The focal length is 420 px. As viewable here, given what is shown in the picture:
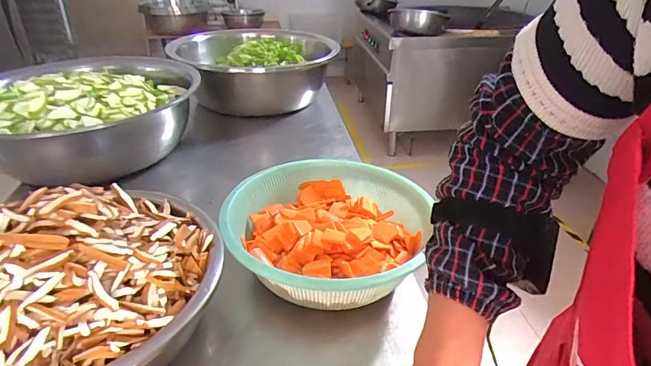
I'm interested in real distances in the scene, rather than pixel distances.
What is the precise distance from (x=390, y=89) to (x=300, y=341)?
7.424ft

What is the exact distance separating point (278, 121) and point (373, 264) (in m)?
0.782

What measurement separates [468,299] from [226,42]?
4.860 feet

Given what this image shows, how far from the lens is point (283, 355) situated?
0.580 meters

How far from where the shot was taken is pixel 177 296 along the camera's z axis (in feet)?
1.729

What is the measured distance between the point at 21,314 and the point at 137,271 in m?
0.112

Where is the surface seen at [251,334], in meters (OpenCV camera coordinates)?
(-0.107, 0.218, 0.599)

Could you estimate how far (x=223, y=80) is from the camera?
3.972ft

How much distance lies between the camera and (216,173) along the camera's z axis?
1093 millimetres

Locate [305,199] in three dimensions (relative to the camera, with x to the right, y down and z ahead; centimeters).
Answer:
(-3.9, 3.1, 80.2)

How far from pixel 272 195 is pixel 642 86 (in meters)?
0.642

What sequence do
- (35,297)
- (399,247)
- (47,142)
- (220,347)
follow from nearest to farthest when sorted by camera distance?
(35,297) < (220,347) < (399,247) < (47,142)

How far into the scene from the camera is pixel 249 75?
1.192 meters

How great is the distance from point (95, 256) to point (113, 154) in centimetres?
56.6

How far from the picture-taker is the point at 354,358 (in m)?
0.580

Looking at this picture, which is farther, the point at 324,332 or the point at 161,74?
the point at 161,74

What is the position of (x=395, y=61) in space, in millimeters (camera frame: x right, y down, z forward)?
(419, -729, 2499)

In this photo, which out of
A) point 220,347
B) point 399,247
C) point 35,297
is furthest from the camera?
point 399,247

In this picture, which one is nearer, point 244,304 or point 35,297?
point 35,297

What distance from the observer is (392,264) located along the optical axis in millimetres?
654

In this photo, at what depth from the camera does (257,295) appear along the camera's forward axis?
636 millimetres

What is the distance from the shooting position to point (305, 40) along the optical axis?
5.046 ft

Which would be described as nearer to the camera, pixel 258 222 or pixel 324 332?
pixel 324 332
